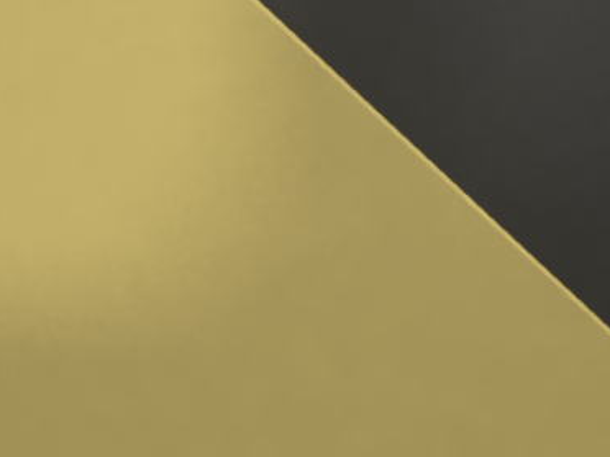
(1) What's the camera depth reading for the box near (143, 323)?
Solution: around 16.0 cm
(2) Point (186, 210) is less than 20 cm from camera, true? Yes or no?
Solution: yes
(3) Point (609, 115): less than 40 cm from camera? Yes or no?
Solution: yes
